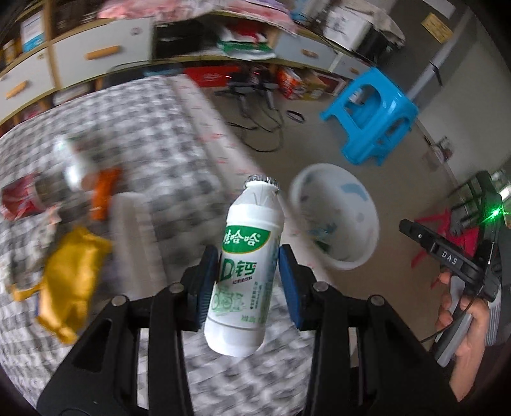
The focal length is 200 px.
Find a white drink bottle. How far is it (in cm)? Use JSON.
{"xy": [246, 266], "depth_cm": 10.1}
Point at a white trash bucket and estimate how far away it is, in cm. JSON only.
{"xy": [339, 253], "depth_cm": 36.4}
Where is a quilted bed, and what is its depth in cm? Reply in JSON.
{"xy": [166, 128], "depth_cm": 25.9}
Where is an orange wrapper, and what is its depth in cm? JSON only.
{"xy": [104, 195], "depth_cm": 17.8}
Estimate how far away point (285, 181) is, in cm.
70.2
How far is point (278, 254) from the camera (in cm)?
11.4
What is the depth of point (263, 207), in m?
0.113
